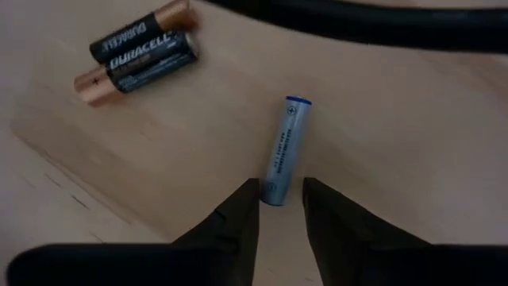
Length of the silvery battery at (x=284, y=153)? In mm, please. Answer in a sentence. The true length of the silvery battery at (x=284, y=153), not its pixel size, is 43 millimeters.
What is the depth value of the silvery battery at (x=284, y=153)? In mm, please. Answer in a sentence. In this image, the depth of the silvery battery at (x=284, y=153) is roughly 99 millimeters.
